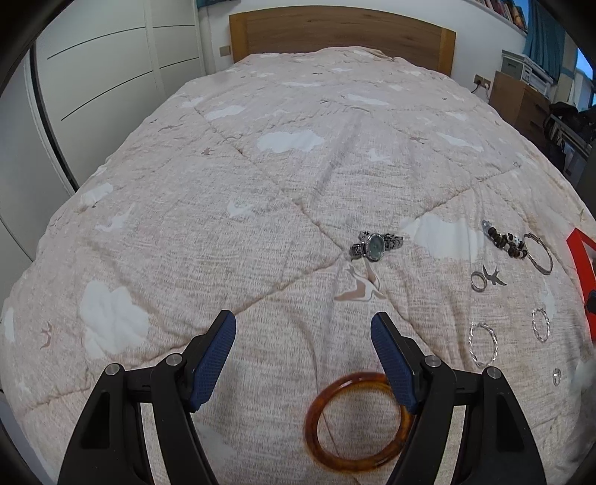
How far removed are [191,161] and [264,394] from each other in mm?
324

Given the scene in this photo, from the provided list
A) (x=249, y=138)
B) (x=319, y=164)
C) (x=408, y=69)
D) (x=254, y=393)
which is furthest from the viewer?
(x=408, y=69)

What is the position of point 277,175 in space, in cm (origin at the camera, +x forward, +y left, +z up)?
(26.6, 3.0, 9.5)

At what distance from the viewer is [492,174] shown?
0.294m

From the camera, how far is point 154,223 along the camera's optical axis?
8.33 inches

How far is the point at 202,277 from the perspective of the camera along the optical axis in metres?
0.175

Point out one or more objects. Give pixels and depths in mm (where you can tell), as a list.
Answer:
- translucent amber resin bangle [360, 424]
- small silver ring [478, 281]
- bluish dial [376, 245]: 196 mm
- thin silver metal bangle [538, 257]

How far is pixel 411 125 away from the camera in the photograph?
0.394 m

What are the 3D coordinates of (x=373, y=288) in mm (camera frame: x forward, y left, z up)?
(172, -55, -27)

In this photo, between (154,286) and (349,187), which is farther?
(349,187)

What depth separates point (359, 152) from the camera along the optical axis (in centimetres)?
29.6

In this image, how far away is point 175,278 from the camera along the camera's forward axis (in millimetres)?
173

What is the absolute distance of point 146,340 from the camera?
144 mm

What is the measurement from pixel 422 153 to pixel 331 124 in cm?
16.5

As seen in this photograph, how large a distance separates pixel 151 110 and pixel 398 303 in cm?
134.2

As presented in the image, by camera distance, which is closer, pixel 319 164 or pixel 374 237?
pixel 374 237

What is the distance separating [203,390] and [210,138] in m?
0.409

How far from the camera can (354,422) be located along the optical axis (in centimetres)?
11.9
